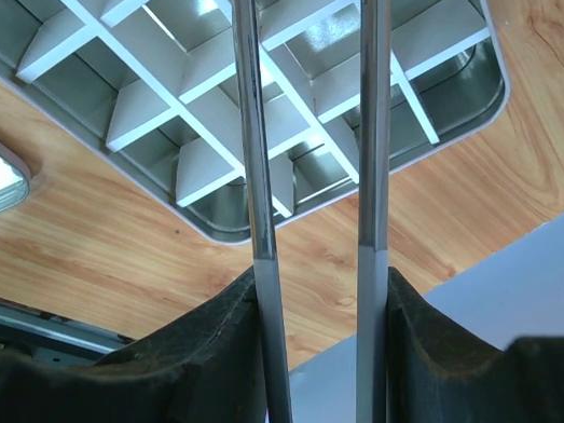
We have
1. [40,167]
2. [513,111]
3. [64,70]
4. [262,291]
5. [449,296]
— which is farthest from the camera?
[449,296]

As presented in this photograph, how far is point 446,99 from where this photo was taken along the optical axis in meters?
0.228

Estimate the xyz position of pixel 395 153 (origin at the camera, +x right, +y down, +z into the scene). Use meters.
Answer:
(0.061, -0.031, 0.244)

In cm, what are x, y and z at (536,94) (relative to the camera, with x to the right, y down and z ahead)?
(16.2, -7.5, 27.5)

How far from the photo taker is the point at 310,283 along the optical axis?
16.12 inches

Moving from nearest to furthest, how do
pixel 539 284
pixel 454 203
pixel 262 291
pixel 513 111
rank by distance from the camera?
1. pixel 262 291
2. pixel 513 111
3. pixel 454 203
4. pixel 539 284

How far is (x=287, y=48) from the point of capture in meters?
0.243

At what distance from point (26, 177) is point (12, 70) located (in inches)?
4.46

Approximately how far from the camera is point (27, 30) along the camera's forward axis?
0.219 m

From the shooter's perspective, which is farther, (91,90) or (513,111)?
(513,111)

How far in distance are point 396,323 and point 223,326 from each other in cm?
3.4

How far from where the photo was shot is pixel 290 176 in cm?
27.1

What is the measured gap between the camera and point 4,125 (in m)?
0.283

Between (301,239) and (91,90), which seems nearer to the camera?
(91,90)

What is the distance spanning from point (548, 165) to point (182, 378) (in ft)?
1.095

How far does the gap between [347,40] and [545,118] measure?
0.150 meters

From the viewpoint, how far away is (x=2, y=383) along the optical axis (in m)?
0.039

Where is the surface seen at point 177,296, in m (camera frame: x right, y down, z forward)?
(-0.088, 0.073, 0.412)

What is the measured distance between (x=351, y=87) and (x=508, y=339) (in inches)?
12.04

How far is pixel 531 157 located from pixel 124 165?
0.266 metres

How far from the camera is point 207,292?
0.411m

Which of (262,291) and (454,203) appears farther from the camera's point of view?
(454,203)

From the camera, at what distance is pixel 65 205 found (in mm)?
330
